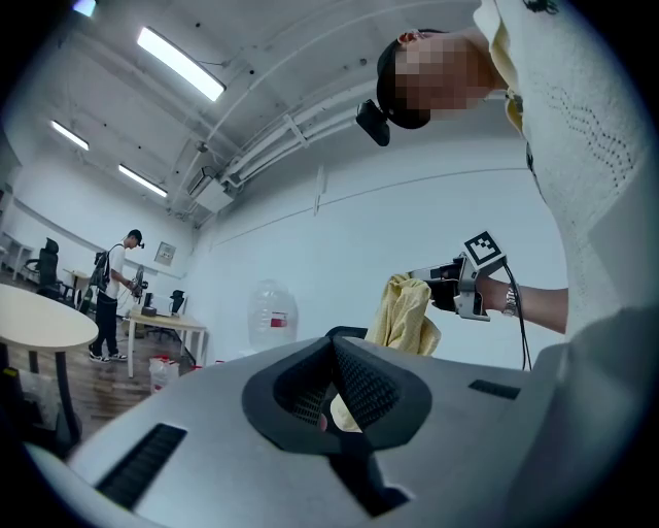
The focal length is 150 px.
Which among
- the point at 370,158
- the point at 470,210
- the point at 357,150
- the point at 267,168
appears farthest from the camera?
the point at 267,168

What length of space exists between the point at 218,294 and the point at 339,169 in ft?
8.020

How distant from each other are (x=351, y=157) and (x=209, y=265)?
3182mm

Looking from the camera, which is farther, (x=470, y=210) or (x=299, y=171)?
(x=299, y=171)

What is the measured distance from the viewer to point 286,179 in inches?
86.90

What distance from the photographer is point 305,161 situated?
2.166 meters

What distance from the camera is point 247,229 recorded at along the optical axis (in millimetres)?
2243

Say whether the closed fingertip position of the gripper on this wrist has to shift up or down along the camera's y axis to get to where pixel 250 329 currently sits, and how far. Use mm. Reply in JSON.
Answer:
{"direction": "down", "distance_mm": 443}

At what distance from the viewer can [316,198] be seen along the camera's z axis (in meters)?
1.605

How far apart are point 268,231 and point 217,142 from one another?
7.092ft

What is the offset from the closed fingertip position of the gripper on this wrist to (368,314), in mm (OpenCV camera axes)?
(242, 282, 833)

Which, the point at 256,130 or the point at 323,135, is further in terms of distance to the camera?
the point at 256,130

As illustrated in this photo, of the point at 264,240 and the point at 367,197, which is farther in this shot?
the point at 264,240

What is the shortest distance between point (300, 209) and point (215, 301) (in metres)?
1.907

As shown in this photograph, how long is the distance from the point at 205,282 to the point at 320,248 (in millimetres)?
2691

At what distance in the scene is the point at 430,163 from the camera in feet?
3.608

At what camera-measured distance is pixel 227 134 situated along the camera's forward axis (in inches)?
79.76

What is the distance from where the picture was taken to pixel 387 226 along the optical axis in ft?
3.594

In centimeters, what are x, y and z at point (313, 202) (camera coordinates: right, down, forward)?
(-16.8, -64.3, 162.8)

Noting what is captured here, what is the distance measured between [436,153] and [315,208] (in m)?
1.319

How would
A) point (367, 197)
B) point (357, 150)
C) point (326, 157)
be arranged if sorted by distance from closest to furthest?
point (367, 197)
point (357, 150)
point (326, 157)

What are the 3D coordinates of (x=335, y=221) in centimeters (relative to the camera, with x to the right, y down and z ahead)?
(5.6, -36.4, 137.1)

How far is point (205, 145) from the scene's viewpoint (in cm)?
151.1

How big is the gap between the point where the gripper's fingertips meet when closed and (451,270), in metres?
0.289

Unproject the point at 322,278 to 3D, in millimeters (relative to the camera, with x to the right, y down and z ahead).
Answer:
(-48, 138, 1214)

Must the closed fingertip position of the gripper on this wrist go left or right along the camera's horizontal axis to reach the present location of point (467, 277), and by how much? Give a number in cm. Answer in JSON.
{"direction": "right", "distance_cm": 25.0}

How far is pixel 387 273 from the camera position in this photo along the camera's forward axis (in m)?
0.974
